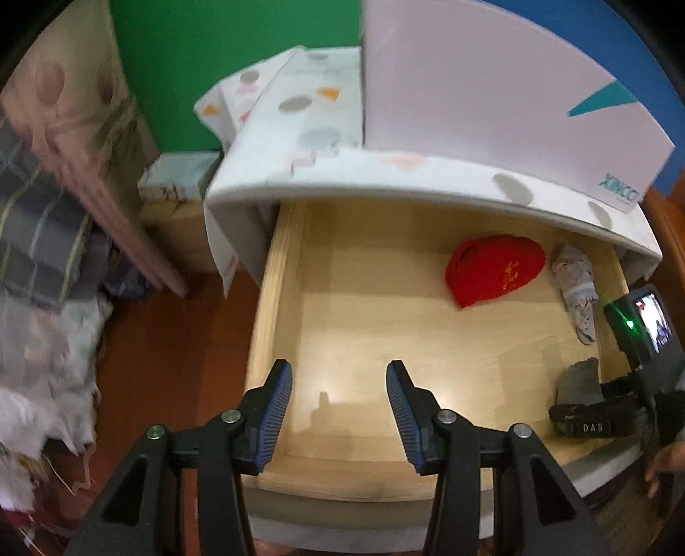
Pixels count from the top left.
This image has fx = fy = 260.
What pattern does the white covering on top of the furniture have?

It has scattered grey spots and small orange shapes on a white background.

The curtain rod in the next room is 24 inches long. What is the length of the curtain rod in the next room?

24 inches

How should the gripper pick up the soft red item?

Pinch it gently from above.

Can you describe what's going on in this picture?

A black two-fingered gripper is held over an open, pale wooden drawer with a red fabric item and a few other things in it, while another device reaches in from the right.

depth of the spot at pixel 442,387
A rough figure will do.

Depth: 9 inches.

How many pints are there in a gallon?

There are eight pints in a gallon.

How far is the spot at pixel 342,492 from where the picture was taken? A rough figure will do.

Estimated at 5 inches.

